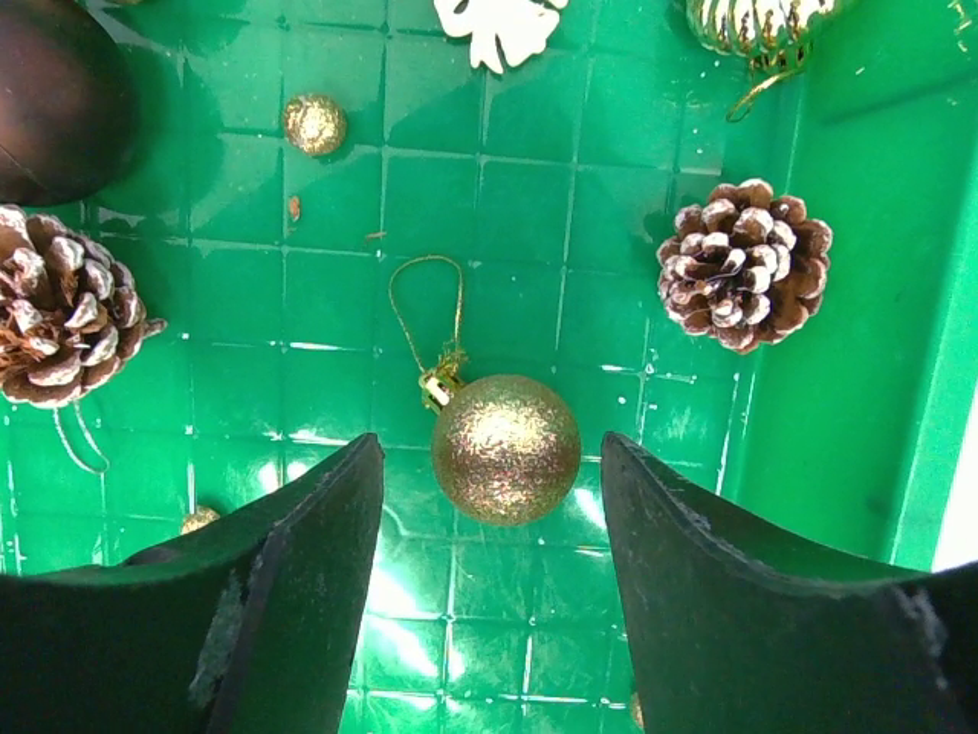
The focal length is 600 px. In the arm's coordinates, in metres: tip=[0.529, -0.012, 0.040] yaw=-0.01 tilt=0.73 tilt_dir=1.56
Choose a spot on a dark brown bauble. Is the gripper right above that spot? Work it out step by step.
Dark brown bauble: at (69, 103)
Going straight down, the gripper lands at: (487, 451)
Error right in the picture ~ -0.085 m
Error up in the picture ~ 0.078 m
Picture right, in the arm's axes = (cos(yaw), sin(yaw)) = (cos(-0.01), sin(-0.01)) = (1.000, -0.010)
Picture up, in the arm's axes = (-sin(yaw), cos(yaw)) = (0.010, 1.000)
Move = error right * picture right + error up * picture up = -0.085 * (1.000, -0.010) + 0.078 * (0.010, 1.000) = (-0.084, 0.079) m
Target = tip + move = (0.529, -0.012) + (-0.084, 0.079) = (0.445, 0.067) m
Distance to move = sqrt((-0.084)**2 + 0.079**2) = 0.115 m
Lined up (within 0.02 m)? 0.115 >= 0.02, so no
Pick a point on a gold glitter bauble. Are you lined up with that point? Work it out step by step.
Gold glitter bauble: at (508, 439)
Going straight down, the gripper lands at: (487, 451)
Error right in the picture ~ 0.005 m
Error up in the picture ~ 0.005 m
Picture right, in the arm's axes = (cos(yaw), sin(yaw)) = (cos(-0.01), sin(-0.01)) = (1.000, -0.010)
Picture up, in the arm's axes = (-sin(yaw), cos(yaw)) = (0.010, 1.000)
Move = error right * picture right + error up * picture up = 0.005 * (1.000, -0.010) + 0.005 * (0.010, 1.000) = (0.005, 0.005) m
Target = tip + move = (0.529, -0.012) + (0.005, 0.005) = (0.534, -0.007) m
Distance to move = sqrt(0.005**2 + 0.005**2) = 0.007 m
Lined up (within 0.02 m)? 0.007 < 0.02, so yes
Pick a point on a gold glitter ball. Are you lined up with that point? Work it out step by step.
Gold glitter ball: at (314, 118)
Going straight down, the gripper lands at: (487, 451)
Error right in the picture ~ -0.042 m
Error up in the picture ~ 0.081 m
Picture right, in the arm's axes = (cos(yaw), sin(yaw)) = (cos(-0.01), sin(-0.01)) = (1.000, -0.010)
Picture up, in the arm's axes = (-sin(yaw), cos(yaw)) = (0.010, 1.000)
Move = error right * picture right + error up * picture up = -0.042 * (1.000, -0.010) + 0.081 * (0.010, 1.000) = (-0.041, 0.081) m
Target = tip + move = (0.529, -0.012) + (-0.041, 0.081) = (0.488, 0.069) m
Distance to move = sqrt((-0.041)**2 + 0.081**2) = 0.091 m
Lined up (within 0.02 m)? 0.091 >= 0.02, so no
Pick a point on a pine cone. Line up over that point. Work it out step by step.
Pine cone: at (72, 312)
Going straight down, the gripper lands at: (487, 451)
Error right in the picture ~ -0.091 m
Error up in the picture ~ 0.035 m
Picture right, in the arm's axes = (cos(yaw), sin(yaw)) = (cos(-0.01), sin(-0.01)) = (1.000, -0.010)
Picture up, in the arm's axes = (-sin(yaw), cos(yaw)) = (0.010, 1.000)
Move = error right * picture right + error up * picture up = -0.091 * (1.000, -0.010) + 0.035 * (0.010, 1.000) = (-0.091, 0.036) m
Target = tip + move = (0.529, -0.012) + (-0.091, 0.036) = (0.438, 0.024) m
Distance to move = sqrt((-0.091)**2 + 0.036**2) = 0.098 m
Already lined up (within 0.02 m)? 0.098 >= 0.02, so no
